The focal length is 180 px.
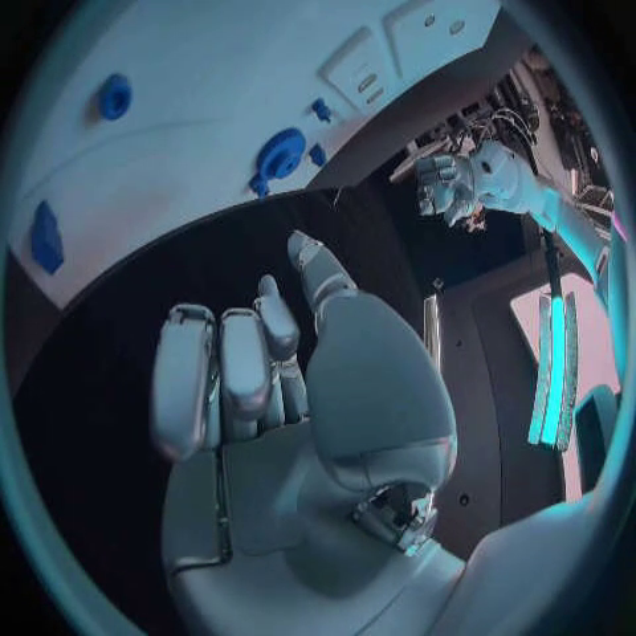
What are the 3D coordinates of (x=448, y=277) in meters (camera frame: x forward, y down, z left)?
(2.409, -0.520, -2.222)

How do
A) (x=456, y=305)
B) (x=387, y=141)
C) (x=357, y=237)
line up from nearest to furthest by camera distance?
(x=387, y=141) → (x=357, y=237) → (x=456, y=305)

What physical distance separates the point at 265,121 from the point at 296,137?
42mm

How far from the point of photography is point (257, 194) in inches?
7.61

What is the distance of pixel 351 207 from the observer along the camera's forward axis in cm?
140.4

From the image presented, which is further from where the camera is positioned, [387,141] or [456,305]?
[456,305]

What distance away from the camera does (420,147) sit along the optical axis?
103.9 cm

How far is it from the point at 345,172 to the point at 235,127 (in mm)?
385

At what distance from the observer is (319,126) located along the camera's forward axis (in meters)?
0.167

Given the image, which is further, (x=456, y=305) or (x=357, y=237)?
(x=456, y=305)

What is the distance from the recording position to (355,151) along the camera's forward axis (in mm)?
308

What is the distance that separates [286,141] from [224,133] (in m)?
0.069

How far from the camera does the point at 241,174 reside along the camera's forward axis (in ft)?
0.525

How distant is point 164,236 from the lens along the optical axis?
0.460 ft

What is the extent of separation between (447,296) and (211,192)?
3.137 meters

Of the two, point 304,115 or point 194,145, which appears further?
point 304,115

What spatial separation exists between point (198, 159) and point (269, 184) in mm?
136

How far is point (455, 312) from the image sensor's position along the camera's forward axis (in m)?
2.083

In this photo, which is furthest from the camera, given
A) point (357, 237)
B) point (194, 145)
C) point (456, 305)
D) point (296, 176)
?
point (456, 305)

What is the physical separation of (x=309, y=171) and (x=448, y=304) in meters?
2.852

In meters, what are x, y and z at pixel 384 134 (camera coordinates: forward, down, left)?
(0.288, -0.313, -0.154)

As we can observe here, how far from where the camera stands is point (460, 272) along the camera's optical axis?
2.306 m

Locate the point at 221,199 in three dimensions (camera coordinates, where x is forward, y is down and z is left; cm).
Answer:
(17.1, -10.7, 10.3)
